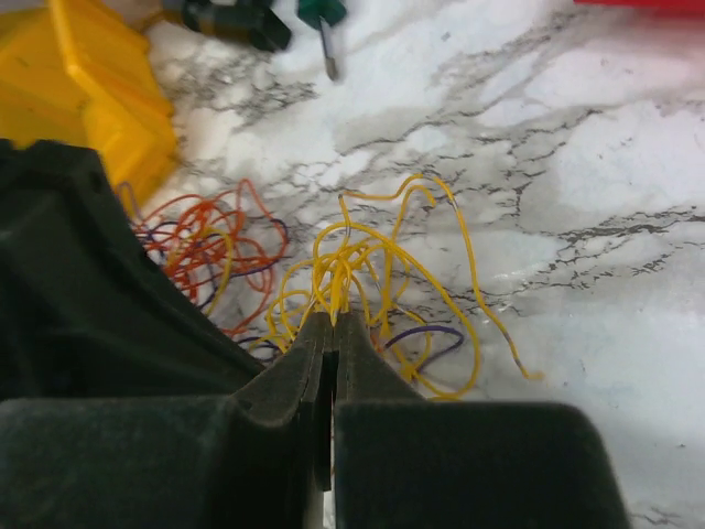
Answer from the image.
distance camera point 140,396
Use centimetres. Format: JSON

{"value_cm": 15.4}

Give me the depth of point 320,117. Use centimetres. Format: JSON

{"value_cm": 25.0}

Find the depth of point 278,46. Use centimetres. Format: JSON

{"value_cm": 27.2}

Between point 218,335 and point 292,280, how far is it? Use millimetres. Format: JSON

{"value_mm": 77}

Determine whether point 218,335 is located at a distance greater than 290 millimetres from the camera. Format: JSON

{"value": false}

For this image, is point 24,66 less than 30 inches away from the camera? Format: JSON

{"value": true}

